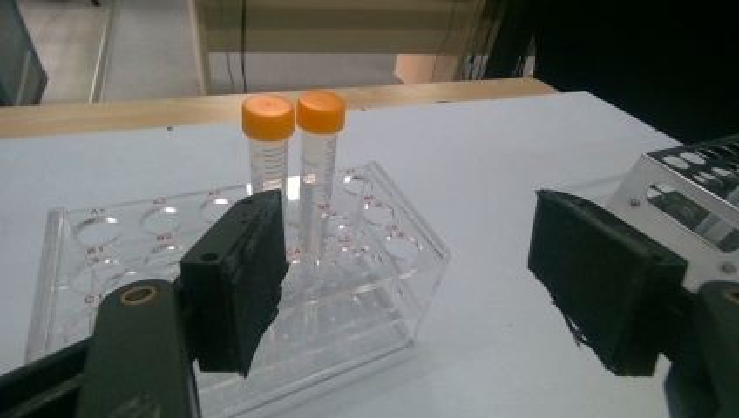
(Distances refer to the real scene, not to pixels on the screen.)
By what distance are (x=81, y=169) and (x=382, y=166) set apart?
241 mm

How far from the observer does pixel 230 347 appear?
2.72 inches

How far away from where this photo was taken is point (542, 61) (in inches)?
55.58

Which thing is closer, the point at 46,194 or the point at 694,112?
the point at 46,194

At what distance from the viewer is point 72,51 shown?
1.997 metres

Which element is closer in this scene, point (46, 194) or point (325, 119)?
point (325, 119)

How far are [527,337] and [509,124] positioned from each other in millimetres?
302

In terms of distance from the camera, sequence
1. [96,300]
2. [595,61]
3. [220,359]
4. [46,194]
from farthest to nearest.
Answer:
[595,61] > [46,194] > [96,300] > [220,359]

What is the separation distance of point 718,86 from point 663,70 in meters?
0.143

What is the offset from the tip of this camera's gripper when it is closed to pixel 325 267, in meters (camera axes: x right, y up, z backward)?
(-0.029, -0.023, -0.051)

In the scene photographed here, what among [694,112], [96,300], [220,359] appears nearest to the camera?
[220,359]

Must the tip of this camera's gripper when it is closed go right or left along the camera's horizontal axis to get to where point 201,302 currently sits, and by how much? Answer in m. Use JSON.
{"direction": "left", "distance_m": 0.040}

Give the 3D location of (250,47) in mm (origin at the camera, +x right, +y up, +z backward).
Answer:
(-449, 609, -1425)

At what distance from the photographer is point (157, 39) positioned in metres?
2.320

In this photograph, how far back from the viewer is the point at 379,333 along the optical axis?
0.217m

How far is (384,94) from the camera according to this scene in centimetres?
52.2

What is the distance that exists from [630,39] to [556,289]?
1.303m

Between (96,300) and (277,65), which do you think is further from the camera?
(277,65)

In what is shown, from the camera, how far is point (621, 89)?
112.0cm

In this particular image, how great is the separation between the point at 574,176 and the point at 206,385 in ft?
1.235

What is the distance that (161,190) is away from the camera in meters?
0.281

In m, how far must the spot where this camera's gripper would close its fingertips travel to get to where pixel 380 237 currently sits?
0.069

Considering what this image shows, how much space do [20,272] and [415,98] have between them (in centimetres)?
45.1

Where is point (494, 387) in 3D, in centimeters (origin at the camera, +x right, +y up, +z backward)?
(6.8, -9.7, -20.4)

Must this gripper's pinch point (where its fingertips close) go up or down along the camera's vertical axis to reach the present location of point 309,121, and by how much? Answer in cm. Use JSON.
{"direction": "up", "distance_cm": 3.9}

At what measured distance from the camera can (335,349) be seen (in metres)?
0.207

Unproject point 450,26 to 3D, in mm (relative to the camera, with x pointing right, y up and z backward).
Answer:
(360, 803, -1661)
